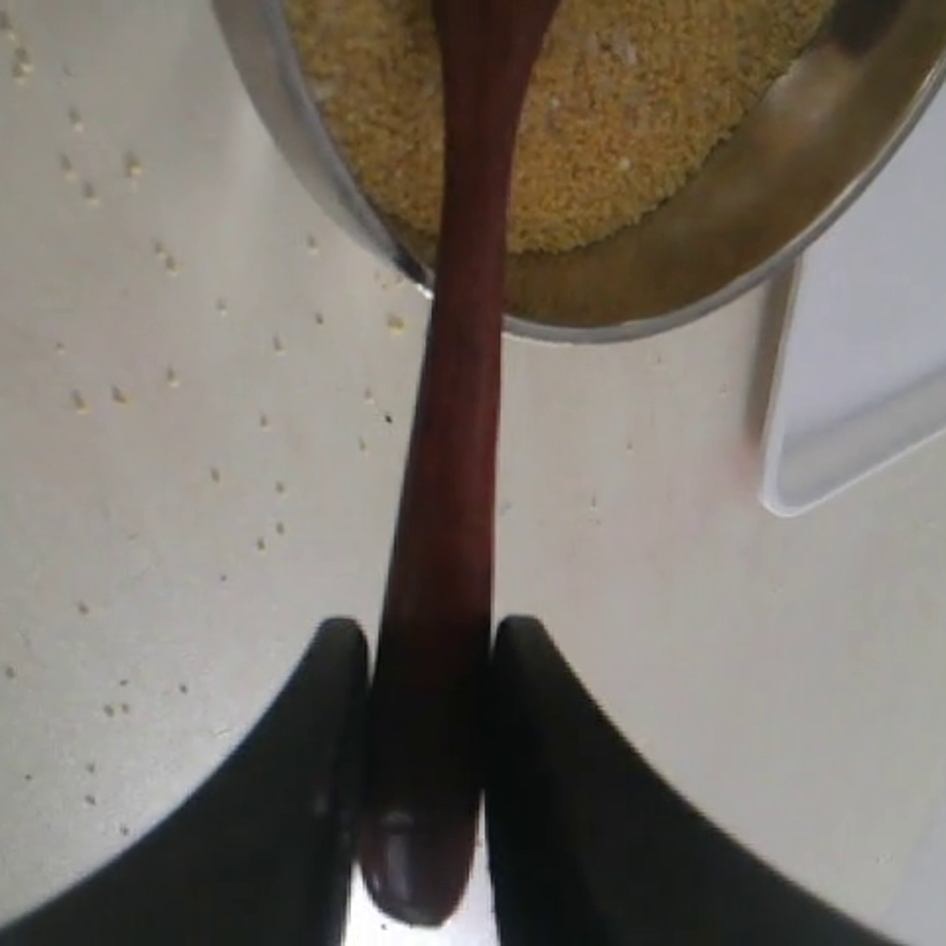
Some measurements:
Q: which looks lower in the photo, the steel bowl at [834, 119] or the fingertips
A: the fingertips
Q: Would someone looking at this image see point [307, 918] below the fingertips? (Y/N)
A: Y
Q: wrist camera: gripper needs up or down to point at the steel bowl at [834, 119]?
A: up
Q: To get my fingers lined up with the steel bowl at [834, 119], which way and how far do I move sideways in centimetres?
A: right 7.2
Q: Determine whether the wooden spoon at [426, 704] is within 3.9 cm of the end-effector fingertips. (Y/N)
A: Y
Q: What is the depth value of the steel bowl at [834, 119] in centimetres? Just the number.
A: 17.2
